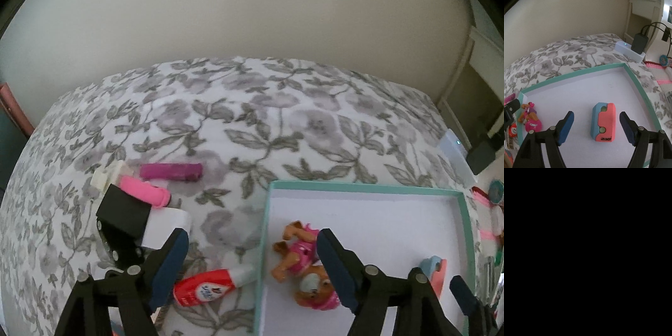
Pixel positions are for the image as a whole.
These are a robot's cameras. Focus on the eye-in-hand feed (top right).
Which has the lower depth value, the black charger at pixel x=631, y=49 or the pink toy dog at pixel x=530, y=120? The pink toy dog.
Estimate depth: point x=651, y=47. 20.5 cm.
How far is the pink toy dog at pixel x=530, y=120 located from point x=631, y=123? 16.7 cm.
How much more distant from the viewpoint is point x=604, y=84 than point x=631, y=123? 11.6 cm.
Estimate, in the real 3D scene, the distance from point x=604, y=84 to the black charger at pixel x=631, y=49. 17.3 cm.
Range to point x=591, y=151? 10.5 cm.
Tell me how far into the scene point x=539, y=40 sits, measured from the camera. 36.1 cm.
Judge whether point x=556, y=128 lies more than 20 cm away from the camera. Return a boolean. False
